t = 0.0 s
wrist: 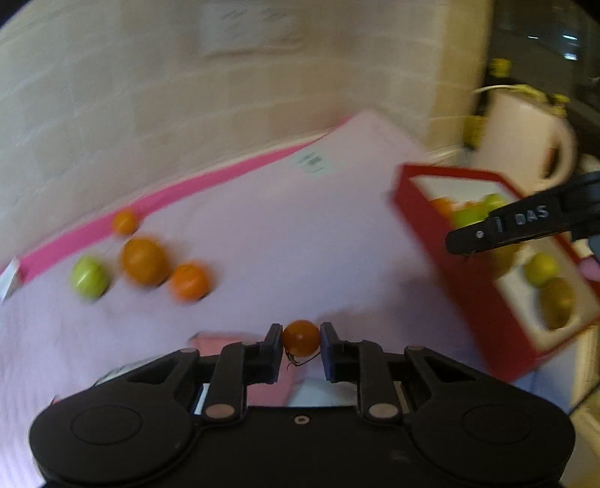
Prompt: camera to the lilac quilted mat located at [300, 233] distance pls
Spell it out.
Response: Three hundred thirty-seven millimetres

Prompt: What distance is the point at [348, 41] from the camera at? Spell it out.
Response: Four hundred twenty-one millimetres

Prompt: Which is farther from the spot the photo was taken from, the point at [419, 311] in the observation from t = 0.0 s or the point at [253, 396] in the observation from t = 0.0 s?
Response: The point at [419, 311] in the observation from t = 0.0 s

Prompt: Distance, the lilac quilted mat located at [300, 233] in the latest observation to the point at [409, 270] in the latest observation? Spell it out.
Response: One hundred thirty-five millimetres

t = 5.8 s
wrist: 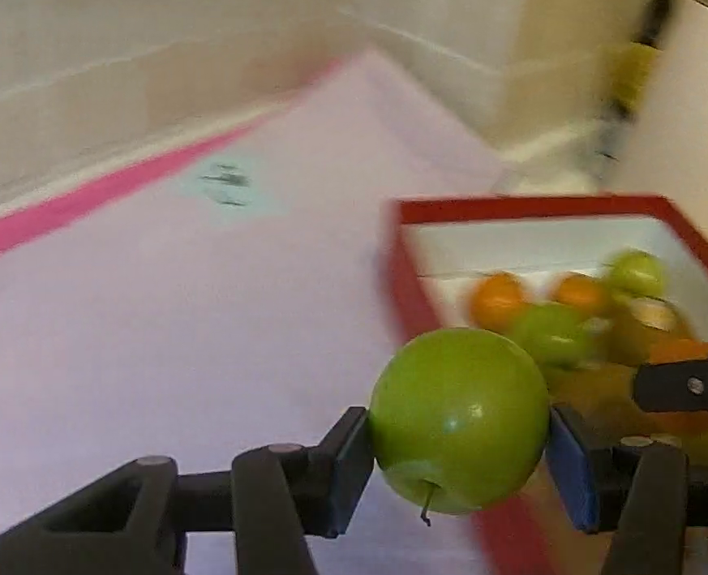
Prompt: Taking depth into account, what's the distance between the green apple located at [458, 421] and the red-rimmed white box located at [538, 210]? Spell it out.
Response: Two hundred ninety-five millimetres

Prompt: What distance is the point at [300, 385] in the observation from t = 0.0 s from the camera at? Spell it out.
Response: Two hundred six millimetres

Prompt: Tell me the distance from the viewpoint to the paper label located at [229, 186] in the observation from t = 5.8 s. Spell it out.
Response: Four hundred fifty-seven millimetres

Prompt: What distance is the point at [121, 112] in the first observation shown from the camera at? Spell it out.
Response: Two hundred seventy millimetres

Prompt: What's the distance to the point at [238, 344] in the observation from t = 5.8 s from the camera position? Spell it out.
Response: Three hundred sixty millimetres

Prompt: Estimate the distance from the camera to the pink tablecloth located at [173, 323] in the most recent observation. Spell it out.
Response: Three hundred sixty-six millimetres

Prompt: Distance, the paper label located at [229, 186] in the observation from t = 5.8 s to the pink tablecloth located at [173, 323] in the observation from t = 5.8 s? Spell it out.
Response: One hundred thirty-six millimetres

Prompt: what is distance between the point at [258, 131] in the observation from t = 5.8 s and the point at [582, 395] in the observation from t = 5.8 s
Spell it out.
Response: Three hundred thirty-six millimetres

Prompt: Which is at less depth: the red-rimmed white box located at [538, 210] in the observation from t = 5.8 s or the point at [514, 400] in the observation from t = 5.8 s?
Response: The point at [514, 400] in the observation from t = 5.8 s

